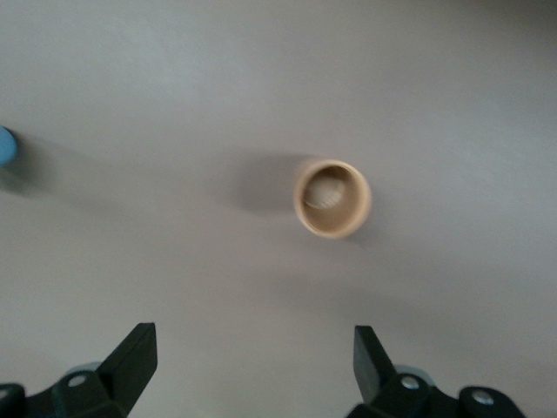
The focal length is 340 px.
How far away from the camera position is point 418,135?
46.8cm

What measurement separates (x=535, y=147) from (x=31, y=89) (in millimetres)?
704

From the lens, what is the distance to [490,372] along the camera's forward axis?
1.811 feet

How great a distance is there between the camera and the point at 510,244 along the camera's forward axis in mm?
503

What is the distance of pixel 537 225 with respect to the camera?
1.628 feet

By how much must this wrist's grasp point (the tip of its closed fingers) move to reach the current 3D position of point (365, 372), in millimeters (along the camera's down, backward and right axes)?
(2, 36, 43)

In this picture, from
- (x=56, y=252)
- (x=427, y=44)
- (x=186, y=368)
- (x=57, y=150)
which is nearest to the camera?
(x=427, y=44)

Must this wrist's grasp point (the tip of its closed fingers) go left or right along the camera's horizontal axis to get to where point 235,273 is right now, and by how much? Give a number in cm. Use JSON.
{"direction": "left", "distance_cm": 5.8}

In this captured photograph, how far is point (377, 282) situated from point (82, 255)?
452 mm

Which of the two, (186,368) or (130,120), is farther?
(186,368)

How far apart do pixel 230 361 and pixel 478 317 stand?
1.326ft

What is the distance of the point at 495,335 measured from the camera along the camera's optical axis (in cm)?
53.7

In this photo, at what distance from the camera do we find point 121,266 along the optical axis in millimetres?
511

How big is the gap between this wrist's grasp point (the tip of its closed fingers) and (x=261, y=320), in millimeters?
386

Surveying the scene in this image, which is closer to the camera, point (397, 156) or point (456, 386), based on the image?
point (397, 156)

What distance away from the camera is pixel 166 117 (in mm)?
463

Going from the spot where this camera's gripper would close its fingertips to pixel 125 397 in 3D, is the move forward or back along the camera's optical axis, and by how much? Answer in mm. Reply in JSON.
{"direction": "back", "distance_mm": 43}

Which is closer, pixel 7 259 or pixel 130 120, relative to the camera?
pixel 130 120

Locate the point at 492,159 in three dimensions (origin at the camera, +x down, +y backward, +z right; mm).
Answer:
(-72, -475, 301)

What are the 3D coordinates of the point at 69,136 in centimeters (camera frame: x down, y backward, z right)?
(-10.4, -46.9, -29.7)

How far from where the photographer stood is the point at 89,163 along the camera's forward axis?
1.565ft

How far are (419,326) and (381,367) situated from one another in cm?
47.8

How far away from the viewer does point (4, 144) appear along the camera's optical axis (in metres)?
0.453

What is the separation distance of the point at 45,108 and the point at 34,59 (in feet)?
0.205

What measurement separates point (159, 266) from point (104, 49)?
311 mm

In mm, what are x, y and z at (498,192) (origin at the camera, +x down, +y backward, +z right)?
(-27, -485, 316)

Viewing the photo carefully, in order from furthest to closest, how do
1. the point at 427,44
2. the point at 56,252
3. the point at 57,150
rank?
1. the point at 56,252
2. the point at 57,150
3. the point at 427,44
